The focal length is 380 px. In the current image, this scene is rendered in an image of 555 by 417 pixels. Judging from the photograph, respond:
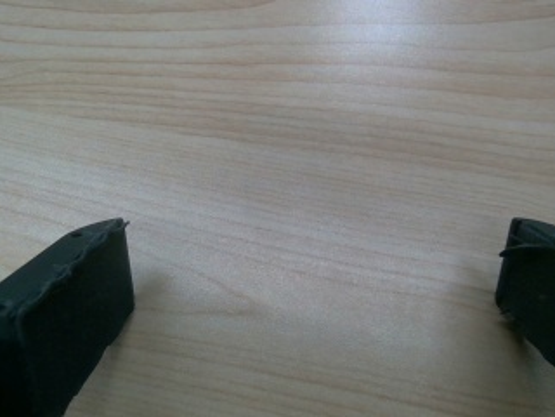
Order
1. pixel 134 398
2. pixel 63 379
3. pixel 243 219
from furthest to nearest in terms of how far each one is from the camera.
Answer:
pixel 243 219 → pixel 134 398 → pixel 63 379

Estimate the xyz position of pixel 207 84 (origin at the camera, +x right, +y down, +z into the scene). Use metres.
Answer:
(-0.024, -0.043, 0.130)

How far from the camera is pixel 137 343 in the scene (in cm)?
9.1

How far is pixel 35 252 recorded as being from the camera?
103 mm

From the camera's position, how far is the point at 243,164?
114mm

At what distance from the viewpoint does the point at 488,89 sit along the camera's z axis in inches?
4.95

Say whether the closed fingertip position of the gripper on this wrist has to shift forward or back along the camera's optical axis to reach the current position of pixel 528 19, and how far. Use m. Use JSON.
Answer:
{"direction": "forward", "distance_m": 0.029}

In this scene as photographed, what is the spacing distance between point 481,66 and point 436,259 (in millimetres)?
77

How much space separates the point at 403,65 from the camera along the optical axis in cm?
13.2

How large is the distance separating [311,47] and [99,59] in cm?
7.7

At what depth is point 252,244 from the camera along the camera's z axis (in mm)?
102

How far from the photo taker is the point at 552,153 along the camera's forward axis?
113 mm

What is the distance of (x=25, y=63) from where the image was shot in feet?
0.45

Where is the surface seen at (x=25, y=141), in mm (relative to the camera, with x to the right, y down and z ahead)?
(-80, -21, 120)

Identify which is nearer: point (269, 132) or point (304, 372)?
point (304, 372)

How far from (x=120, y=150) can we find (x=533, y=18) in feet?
0.52

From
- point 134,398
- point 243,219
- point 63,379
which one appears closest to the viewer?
point 63,379

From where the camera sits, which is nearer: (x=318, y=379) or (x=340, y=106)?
(x=318, y=379)

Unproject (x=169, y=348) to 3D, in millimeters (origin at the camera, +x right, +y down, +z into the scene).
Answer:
(-26, 33, 90)

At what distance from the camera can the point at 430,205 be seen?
10.6cm

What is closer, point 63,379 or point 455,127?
point 63,379

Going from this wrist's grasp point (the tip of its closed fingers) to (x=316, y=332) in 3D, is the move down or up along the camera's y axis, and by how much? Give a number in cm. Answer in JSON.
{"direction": "down", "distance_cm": 2.4}

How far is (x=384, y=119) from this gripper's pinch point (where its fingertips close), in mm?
44

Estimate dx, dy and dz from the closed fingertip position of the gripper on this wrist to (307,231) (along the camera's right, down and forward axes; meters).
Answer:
(-0.002, 0.000, -0.009)

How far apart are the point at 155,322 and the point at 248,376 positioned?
27 millimetres

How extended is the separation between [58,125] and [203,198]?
58 millimetres
